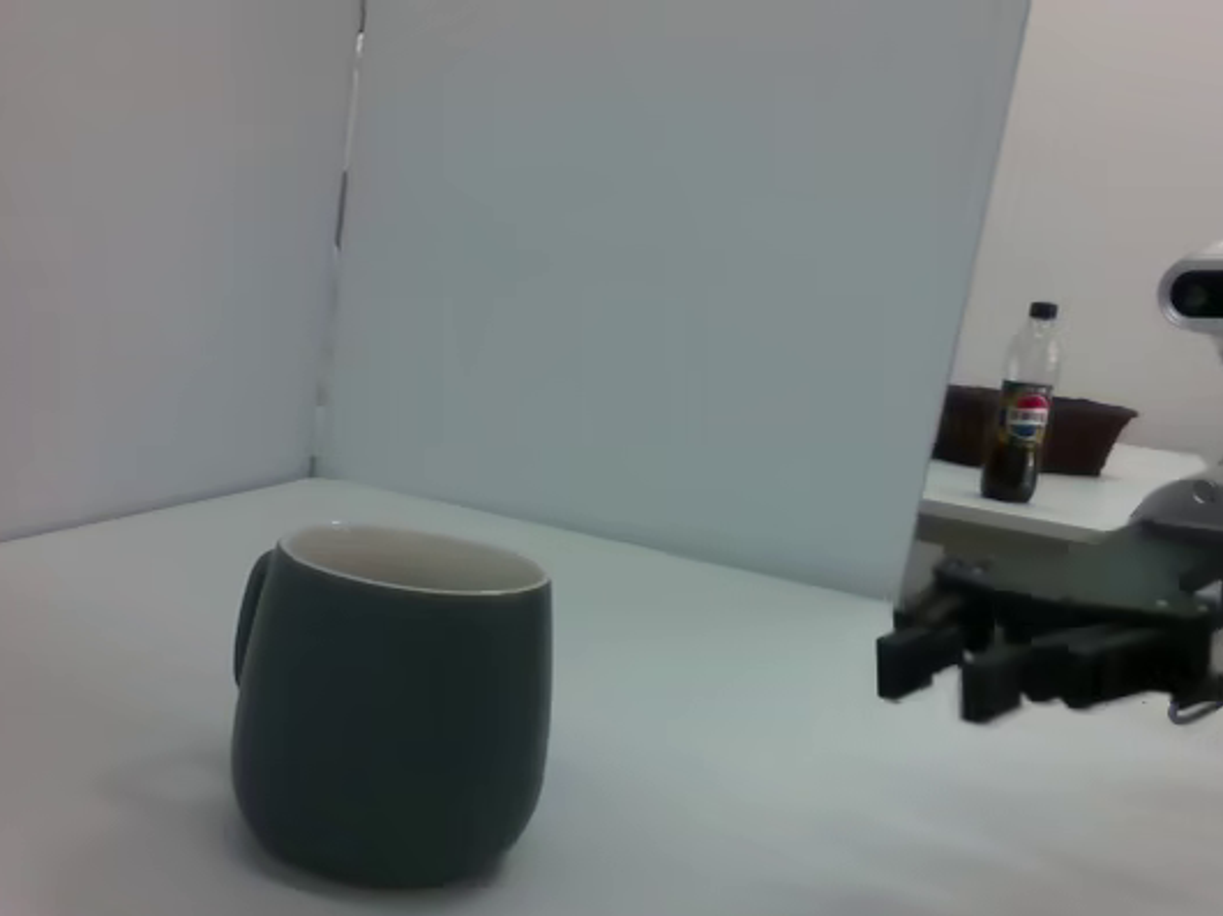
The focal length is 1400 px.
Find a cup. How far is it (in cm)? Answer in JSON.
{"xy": [393, 714], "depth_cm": 38.1}
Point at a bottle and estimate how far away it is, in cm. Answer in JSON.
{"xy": [1021, 432], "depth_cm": 167.8}
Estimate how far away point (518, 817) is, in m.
0.42
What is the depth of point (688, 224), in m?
0.86
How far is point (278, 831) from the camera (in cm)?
39.8
